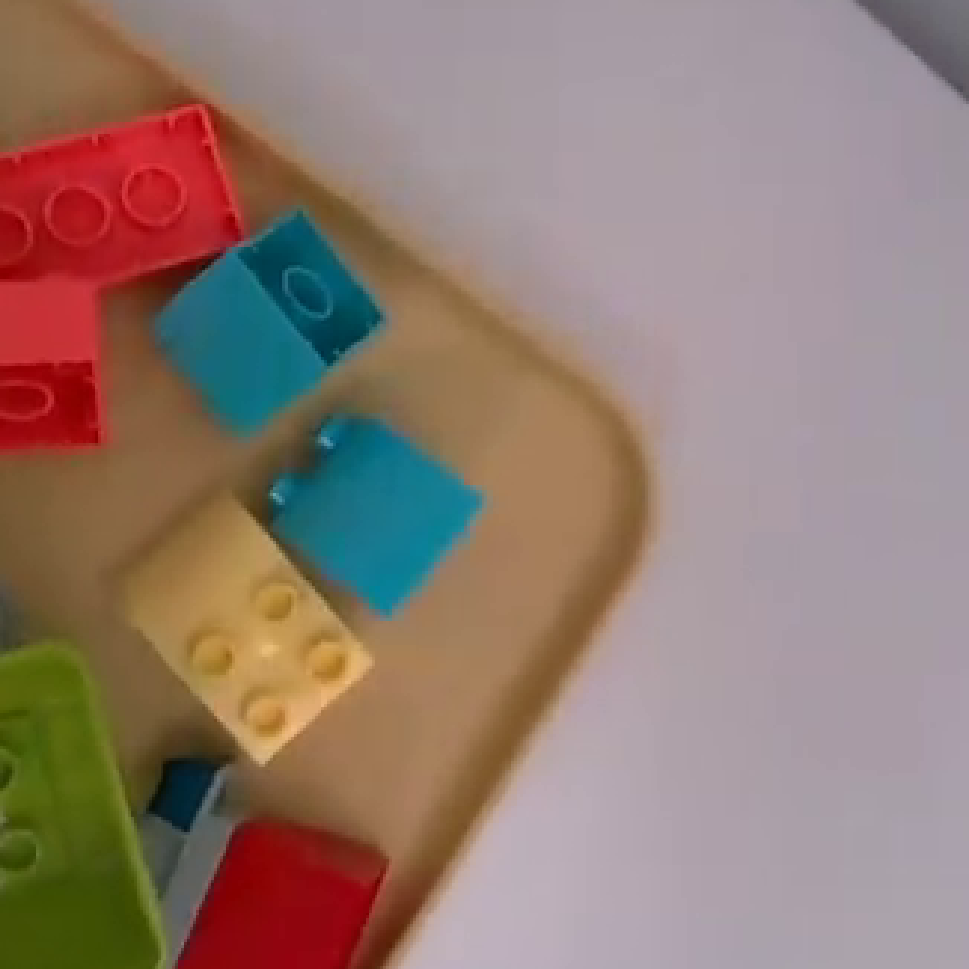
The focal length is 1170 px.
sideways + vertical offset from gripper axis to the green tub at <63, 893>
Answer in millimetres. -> It's 79 millimetres left and 103 millimetres down in the gripper's frame.
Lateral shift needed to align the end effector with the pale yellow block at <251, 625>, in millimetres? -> 49 millimetres left, approximately.
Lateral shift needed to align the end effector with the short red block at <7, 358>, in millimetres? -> 89 millimetres left, approximately.
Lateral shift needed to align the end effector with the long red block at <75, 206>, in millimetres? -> 86 millimetres left, approximately.
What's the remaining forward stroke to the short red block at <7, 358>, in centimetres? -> 12.4 centimetres more.
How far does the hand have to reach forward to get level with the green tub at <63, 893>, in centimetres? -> Something like 8.2 centimetres.
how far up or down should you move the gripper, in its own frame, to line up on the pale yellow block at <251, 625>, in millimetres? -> Shift 74 millimetres down.
